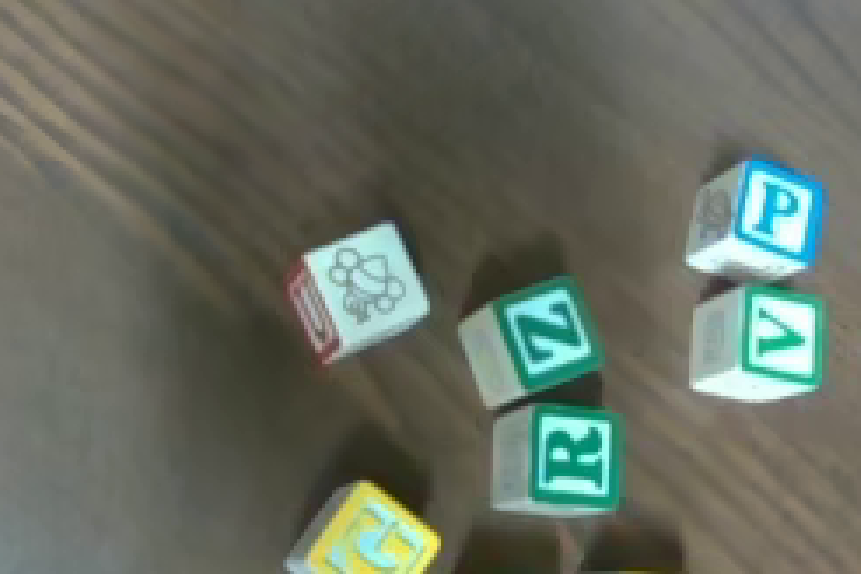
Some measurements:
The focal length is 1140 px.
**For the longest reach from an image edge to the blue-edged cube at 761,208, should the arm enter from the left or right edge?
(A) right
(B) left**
(B)

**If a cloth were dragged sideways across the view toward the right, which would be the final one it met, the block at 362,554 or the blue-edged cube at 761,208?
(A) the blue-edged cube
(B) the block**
(A)

